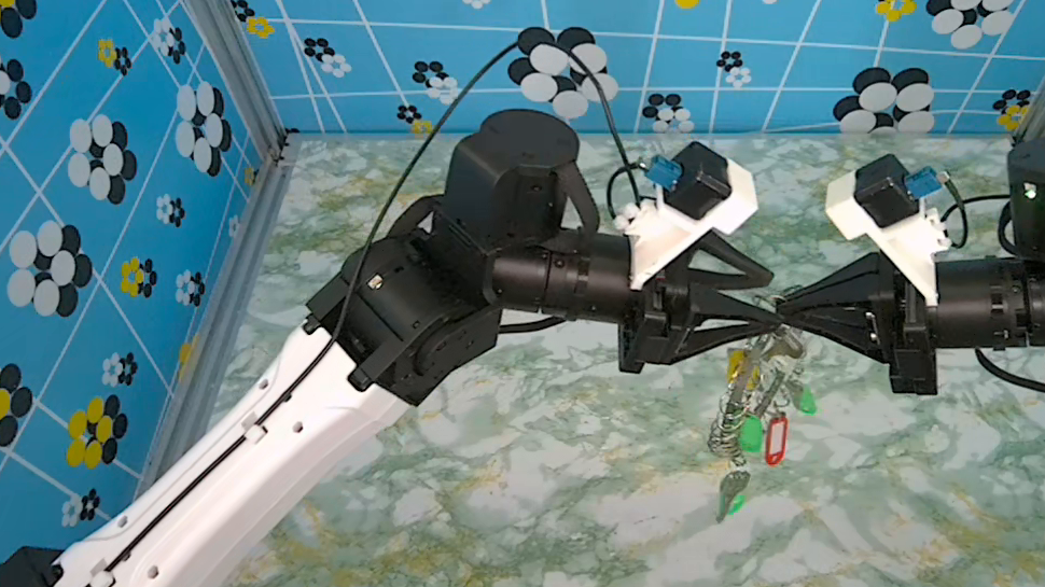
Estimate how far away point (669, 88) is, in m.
1.208
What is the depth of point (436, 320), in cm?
41.7
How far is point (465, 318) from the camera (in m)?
0.435
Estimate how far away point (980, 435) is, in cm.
92.4
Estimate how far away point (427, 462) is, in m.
0.909
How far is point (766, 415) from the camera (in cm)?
67.1
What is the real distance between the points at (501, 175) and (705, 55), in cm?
79.6
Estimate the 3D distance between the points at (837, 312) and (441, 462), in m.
0.541
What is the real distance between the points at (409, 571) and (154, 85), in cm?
65.6
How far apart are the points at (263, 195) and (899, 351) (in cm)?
100.3
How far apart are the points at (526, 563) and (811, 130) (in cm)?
77.3
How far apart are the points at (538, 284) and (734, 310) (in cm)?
12.1
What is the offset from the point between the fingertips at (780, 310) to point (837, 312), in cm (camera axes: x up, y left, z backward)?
-0.1, -3.9, 0.5
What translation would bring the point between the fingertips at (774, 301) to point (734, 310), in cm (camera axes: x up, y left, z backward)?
-0.1, 3.3, 4.1
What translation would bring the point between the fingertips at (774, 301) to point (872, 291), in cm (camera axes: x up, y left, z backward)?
0.9, -5.6, 2.8
